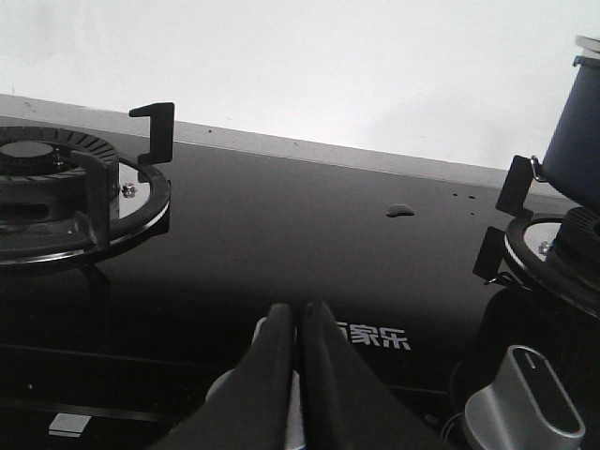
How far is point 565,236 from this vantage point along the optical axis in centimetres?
34.1

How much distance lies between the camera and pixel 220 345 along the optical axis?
219 mm

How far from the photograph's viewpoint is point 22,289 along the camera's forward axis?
0.776ft

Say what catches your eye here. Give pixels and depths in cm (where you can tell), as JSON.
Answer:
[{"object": "glossy cooktop", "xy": [281, 234]}, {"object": "silver knob", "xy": [520, 403], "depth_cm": 16.9}]

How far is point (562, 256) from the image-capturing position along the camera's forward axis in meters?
0.335

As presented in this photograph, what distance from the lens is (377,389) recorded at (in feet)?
0.217

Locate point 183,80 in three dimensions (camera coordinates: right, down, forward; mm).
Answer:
(-134, -144, 530)

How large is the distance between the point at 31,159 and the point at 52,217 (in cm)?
4.5

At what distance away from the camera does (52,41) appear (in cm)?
51.0

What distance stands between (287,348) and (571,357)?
0.748 feet

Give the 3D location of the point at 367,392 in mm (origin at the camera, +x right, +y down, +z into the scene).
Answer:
(9, 26, 65)

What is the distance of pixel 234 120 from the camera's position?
0.552m

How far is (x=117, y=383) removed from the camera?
0.191 m

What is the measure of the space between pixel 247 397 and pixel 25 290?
0.711 ft

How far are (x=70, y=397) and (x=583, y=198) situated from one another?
295 millimetres

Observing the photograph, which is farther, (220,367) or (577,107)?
(577,107)

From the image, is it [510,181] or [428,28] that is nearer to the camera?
[510,181]

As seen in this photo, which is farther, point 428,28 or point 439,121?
point 439,121
